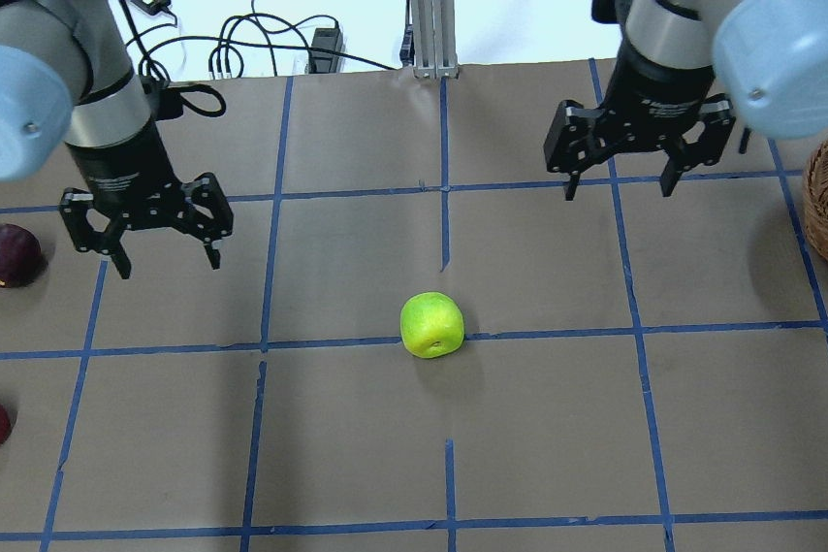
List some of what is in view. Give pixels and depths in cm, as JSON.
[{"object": "dark purple apple", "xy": [7, 255], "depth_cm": 90.4}, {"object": "aluminium frame post", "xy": [433, 20], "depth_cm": 96.7}]
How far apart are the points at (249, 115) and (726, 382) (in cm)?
79.7
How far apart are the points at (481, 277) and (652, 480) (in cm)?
33.7
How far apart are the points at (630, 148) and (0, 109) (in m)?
0.456
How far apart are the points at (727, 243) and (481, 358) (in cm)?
37.3
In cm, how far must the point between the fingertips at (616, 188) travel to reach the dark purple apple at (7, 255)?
78.7
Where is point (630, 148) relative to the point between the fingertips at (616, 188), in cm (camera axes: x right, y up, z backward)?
-0.6, 1.8, 6.8
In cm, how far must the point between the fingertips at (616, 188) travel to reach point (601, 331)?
27.1
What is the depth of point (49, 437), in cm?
86.3
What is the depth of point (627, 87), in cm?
50.0
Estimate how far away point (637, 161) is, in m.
0.982
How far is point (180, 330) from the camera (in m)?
0.910
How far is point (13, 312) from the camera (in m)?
0.941
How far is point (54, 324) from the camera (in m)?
0.923
